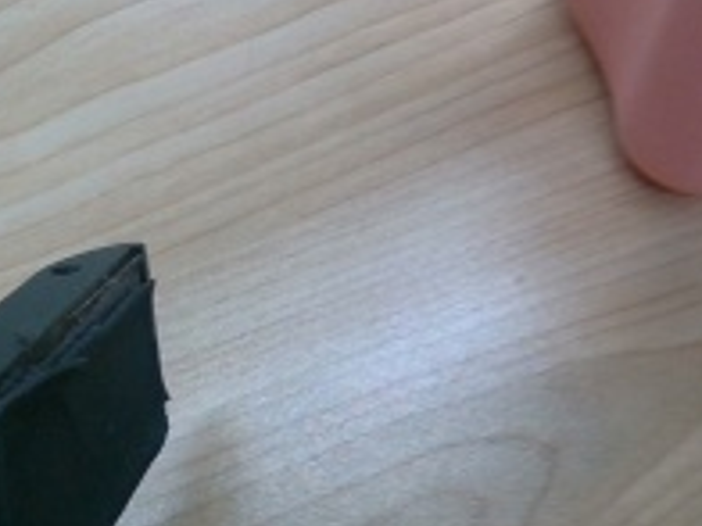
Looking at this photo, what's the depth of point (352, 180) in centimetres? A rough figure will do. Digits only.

14

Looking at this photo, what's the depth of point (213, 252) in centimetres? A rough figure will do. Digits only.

14

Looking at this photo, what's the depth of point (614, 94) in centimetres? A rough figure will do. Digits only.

14

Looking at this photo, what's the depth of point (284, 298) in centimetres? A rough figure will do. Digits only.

13

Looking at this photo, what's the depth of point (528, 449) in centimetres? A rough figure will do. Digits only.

12

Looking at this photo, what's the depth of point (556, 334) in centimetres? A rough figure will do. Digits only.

13

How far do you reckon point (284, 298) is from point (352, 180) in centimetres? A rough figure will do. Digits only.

3

